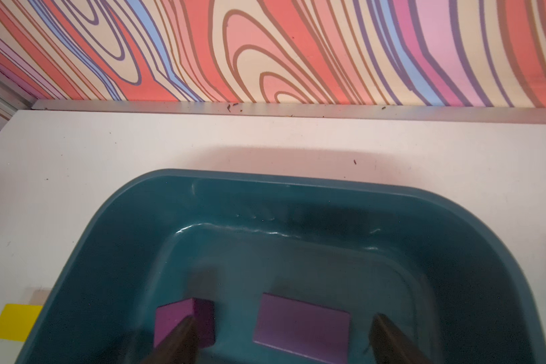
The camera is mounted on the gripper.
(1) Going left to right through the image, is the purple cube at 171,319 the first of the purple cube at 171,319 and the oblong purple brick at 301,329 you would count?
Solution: Yes.
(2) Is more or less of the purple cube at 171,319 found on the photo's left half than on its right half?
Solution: More.
